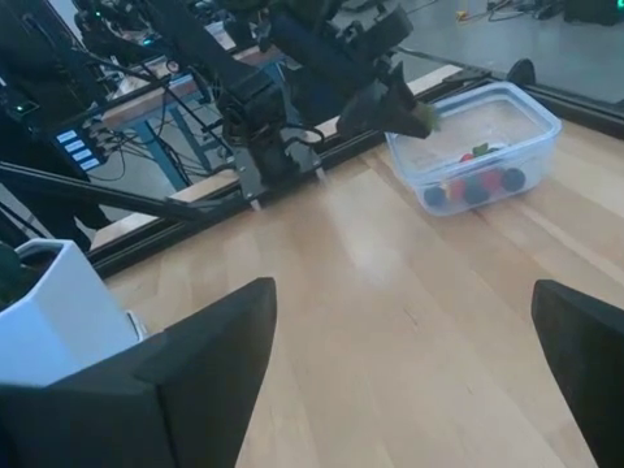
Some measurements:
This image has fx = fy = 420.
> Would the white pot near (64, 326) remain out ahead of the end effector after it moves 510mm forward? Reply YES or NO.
NO
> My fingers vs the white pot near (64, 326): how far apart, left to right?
27.7cm to the left, approximately.
